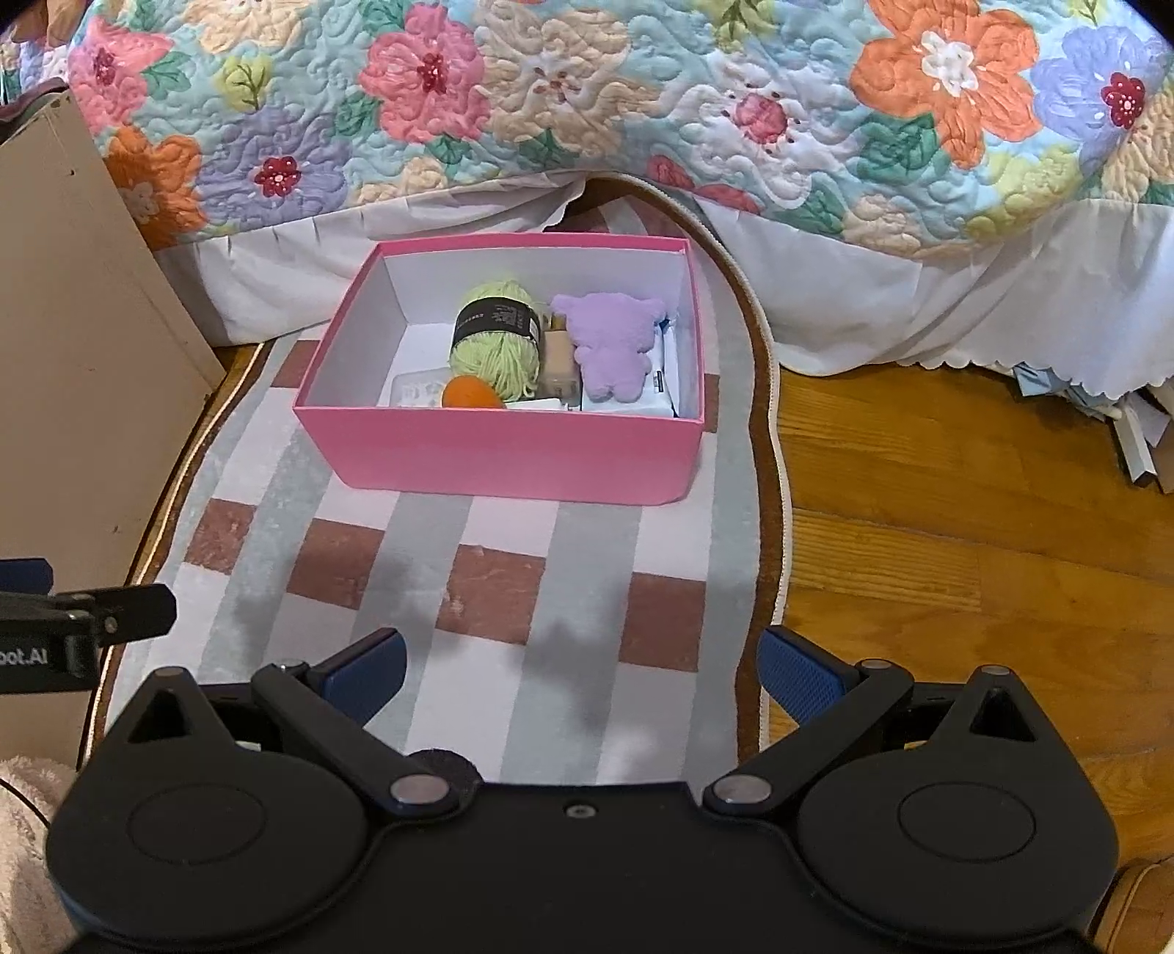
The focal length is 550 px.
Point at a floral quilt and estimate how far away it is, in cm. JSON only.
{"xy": [902, 127], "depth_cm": 24.9}
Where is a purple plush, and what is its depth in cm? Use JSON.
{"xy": [613, 329], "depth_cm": 43.6}
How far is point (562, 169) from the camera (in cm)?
44.0
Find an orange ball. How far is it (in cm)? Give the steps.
Pixel: (467, 389)
Edges: (443, 391), (494, 391)
Apparent size = 494 - 443 = 51 px
Actual size ≈ 4.0 cm
Depth = focal length · actual size / apparent size = 550 · 4.0 / 51 = 43.1 cm
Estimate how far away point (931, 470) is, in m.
0.44
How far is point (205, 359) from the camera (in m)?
0.48
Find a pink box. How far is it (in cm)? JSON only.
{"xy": [397, 312], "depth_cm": 49.6}
